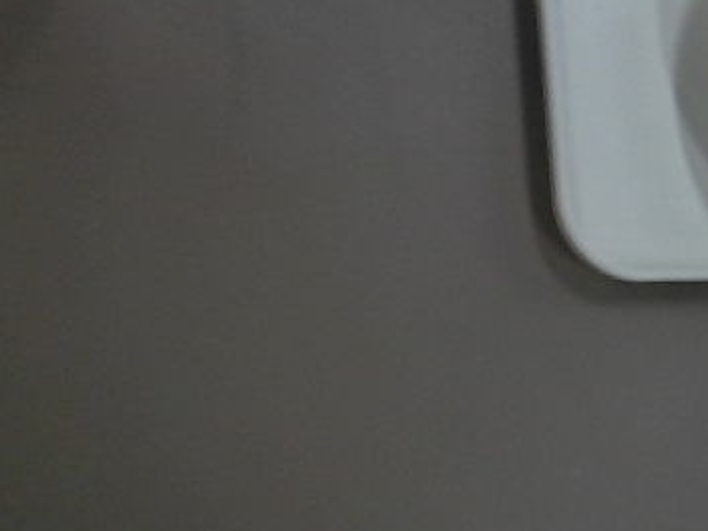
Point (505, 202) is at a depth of 14.8 in.
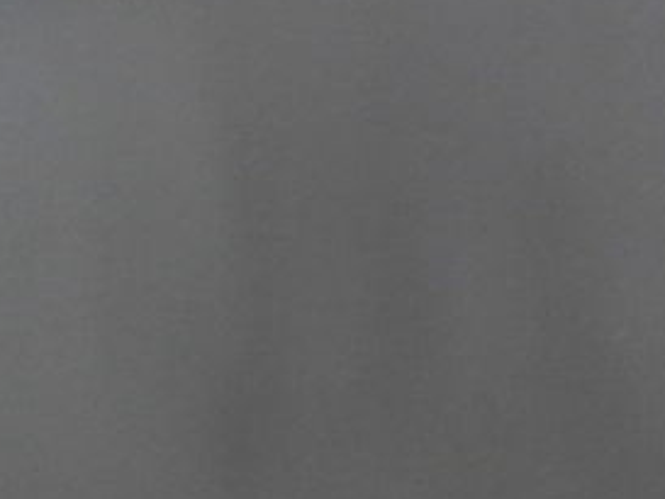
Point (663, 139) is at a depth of 10.1 in.
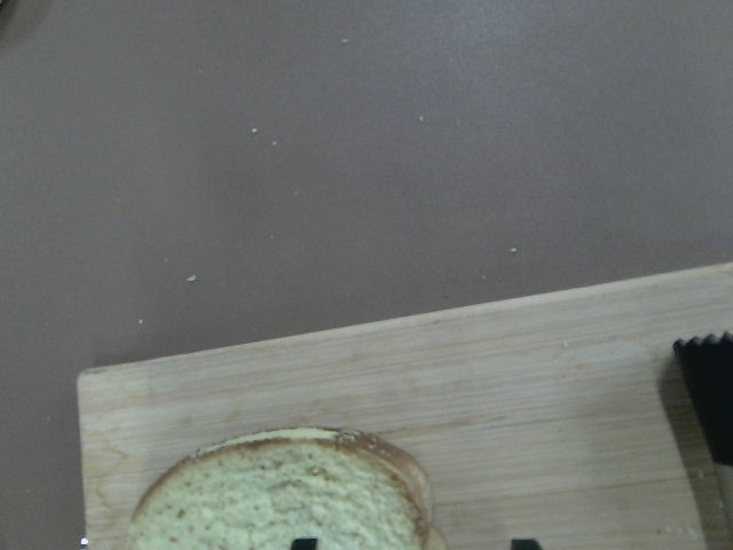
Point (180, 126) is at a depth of 9.5 in.
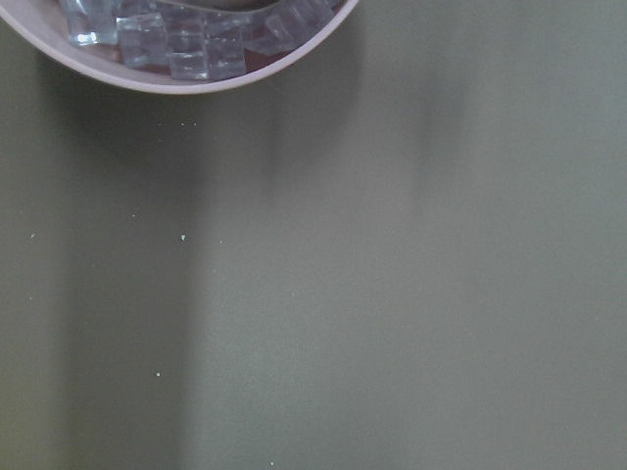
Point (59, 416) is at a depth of 12.5 in.
